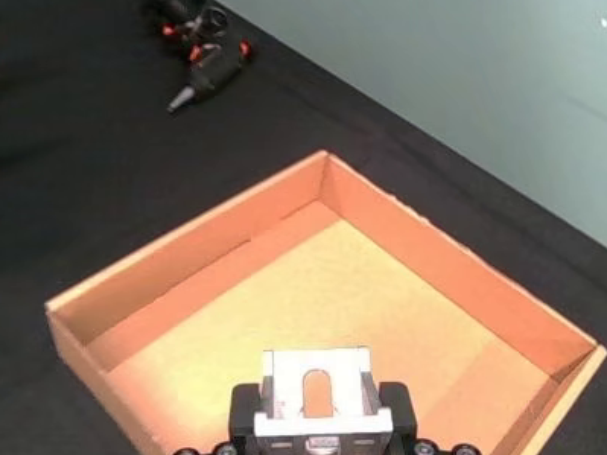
From where the camera stands, is the angle iron at pixel [317, 405] or point [282, 397] closer? -> point [282, 397]
Let me know the depth of the box at pixel [186, 251]. (in inches) Digits only. -> 13.2
Let me know the depth of point [435, 384]. (in inches) Digits only. -> 13.0
